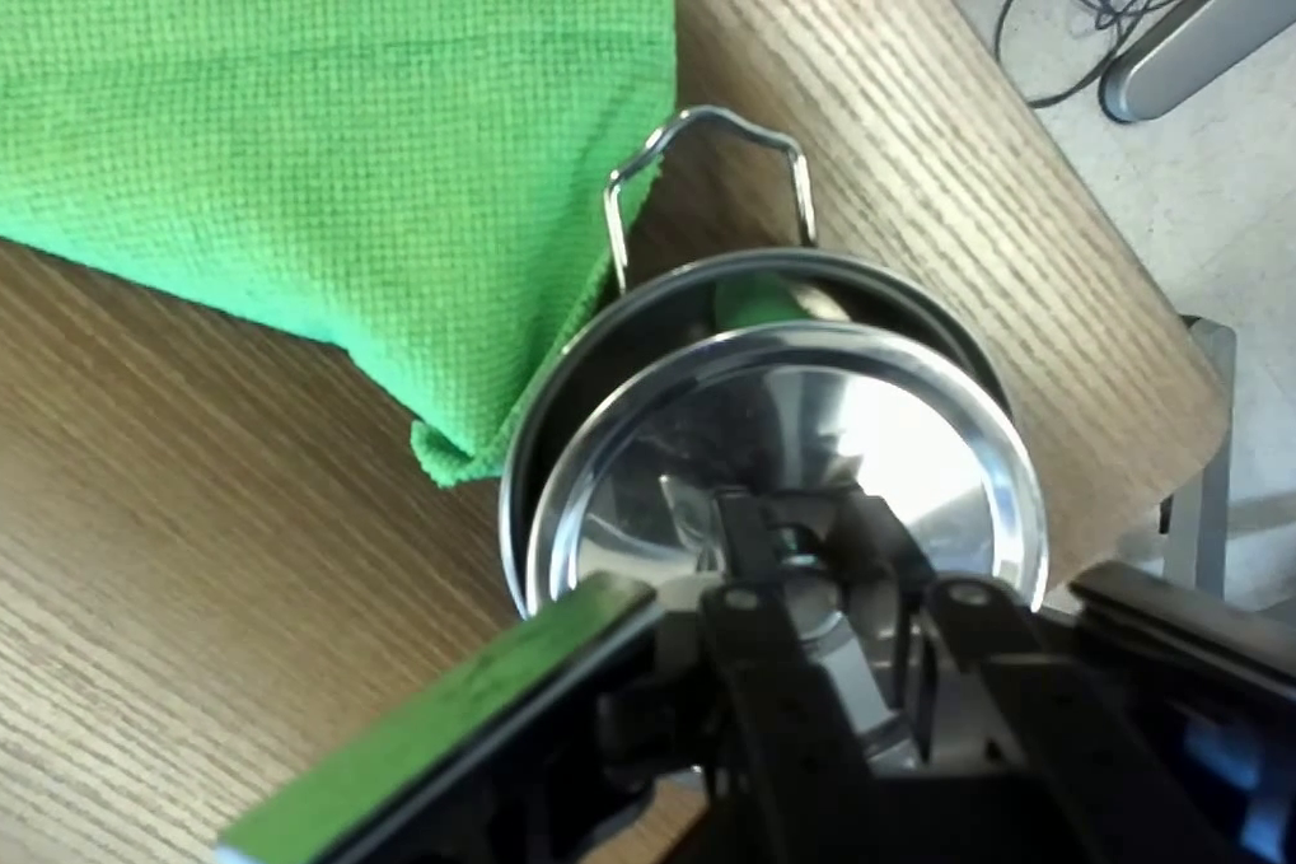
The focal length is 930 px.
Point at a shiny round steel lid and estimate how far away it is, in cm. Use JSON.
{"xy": [792, 405], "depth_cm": 16.4}
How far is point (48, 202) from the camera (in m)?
0.151
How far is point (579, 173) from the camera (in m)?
0.166
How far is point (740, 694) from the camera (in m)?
0.104
